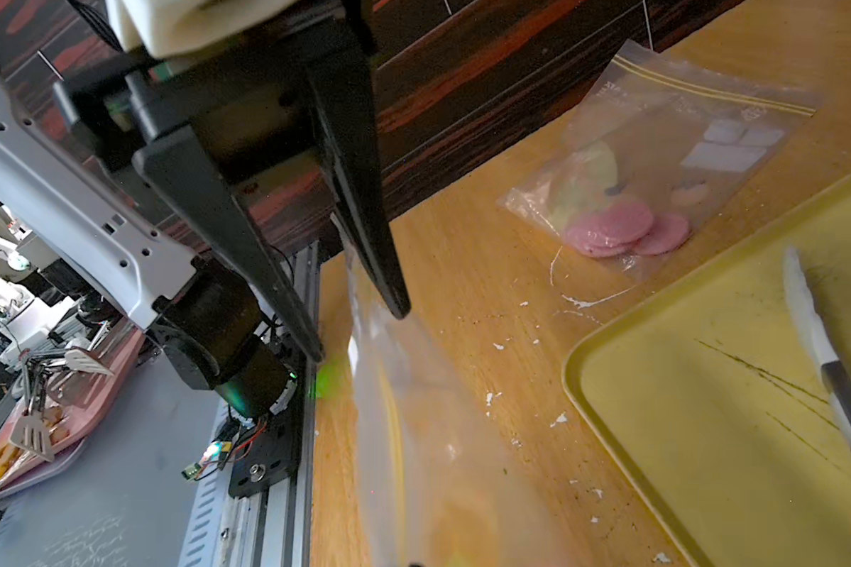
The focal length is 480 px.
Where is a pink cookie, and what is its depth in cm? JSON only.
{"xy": [667, 234], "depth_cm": 36.9}
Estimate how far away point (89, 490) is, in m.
0.58
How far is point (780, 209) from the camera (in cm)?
33.3
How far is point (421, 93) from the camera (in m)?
0.65
